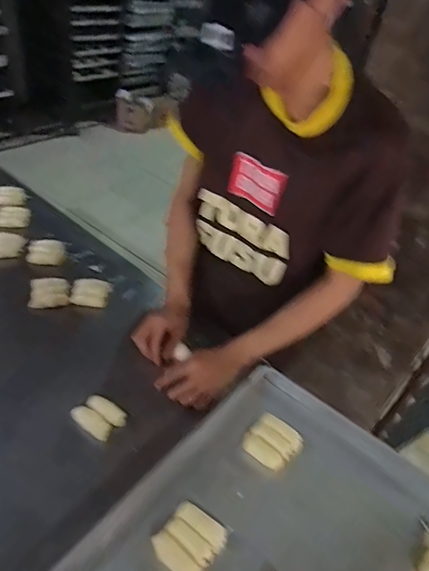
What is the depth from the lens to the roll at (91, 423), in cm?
69.1
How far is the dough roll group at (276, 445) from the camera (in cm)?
66.4
